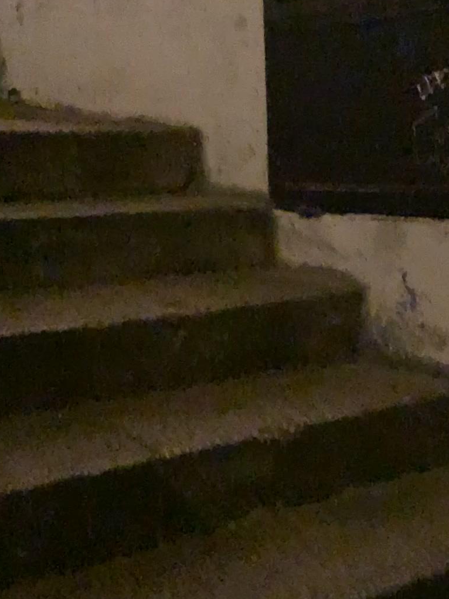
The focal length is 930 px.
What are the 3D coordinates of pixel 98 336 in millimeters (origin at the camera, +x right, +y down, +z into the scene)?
(-239, 70, 1775)

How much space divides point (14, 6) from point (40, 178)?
4.01 ft

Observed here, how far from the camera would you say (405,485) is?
5.79ft

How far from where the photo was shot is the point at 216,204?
2.23 meters

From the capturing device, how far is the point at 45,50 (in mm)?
3076

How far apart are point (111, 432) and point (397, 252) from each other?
2.45 ft

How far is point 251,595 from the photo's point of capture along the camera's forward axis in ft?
4.44

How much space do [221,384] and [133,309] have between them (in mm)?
232

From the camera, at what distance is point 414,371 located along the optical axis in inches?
77.3

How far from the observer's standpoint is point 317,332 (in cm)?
207

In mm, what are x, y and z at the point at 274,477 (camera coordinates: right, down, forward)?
(89, 318, 1663)

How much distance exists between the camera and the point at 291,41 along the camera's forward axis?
2142 mm

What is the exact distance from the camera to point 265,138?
2.25 meters

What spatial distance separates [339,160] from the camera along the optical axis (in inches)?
81.1

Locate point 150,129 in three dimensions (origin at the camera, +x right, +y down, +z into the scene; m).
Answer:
(-0.19, -0.43, 2.39)
